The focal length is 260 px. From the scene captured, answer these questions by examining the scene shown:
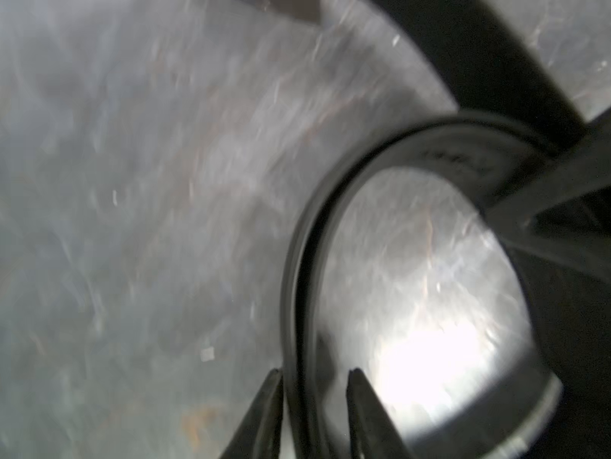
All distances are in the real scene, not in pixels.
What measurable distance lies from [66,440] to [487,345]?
180mm

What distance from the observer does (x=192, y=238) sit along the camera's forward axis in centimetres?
11.2

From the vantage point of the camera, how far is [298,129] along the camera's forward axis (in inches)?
4.53

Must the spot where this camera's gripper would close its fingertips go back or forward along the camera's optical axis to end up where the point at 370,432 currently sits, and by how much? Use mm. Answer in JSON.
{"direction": "back", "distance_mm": 32}

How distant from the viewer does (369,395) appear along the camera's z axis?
0.247 feet

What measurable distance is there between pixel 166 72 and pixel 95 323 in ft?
0.346

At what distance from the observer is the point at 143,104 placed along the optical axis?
116mm

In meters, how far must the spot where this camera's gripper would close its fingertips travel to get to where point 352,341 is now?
0.023

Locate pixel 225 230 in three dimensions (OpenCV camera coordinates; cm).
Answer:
(-3.4, 0.1, 11.2)

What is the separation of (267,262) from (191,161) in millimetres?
53

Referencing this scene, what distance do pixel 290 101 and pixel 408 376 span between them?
0.124 m

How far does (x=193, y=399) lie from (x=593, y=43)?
23.6 cm

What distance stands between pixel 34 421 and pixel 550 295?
0.715 ft

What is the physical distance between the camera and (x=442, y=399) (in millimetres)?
107

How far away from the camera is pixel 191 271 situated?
0.111 meters

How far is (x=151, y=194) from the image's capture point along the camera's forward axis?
113 mm

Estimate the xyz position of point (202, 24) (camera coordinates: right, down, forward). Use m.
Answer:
(-0.046, -0.087, 0.119)

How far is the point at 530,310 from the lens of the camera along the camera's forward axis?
10.9 cm

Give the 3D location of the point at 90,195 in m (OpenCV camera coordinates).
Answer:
(-0.092, -0.014, 0.113)

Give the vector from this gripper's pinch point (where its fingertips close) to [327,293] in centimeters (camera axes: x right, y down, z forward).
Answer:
(0.6, -2.5, 1.6)

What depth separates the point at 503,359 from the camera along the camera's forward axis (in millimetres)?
108

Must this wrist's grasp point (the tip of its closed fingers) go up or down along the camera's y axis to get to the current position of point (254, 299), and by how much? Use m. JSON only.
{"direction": "up", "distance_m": 0.023}
